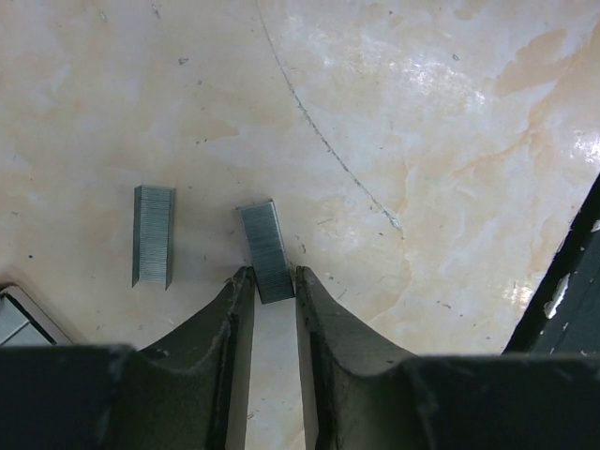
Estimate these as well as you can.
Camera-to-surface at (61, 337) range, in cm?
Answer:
approx. 14.6 centimeters
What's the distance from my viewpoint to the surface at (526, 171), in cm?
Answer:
approx. 15.4 centimeters
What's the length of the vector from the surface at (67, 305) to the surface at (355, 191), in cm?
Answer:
approx. 11.7 centimeters
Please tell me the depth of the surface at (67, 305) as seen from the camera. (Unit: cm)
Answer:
approx. 14.7 centimeters
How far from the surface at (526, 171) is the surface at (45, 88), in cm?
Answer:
approx. 17.4 centimeters
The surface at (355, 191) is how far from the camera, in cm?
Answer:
approx. 14.9 centimeters
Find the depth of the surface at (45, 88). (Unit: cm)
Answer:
approx. 13.2 centimeters
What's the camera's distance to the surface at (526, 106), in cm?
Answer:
approx. 14.9 centimeters
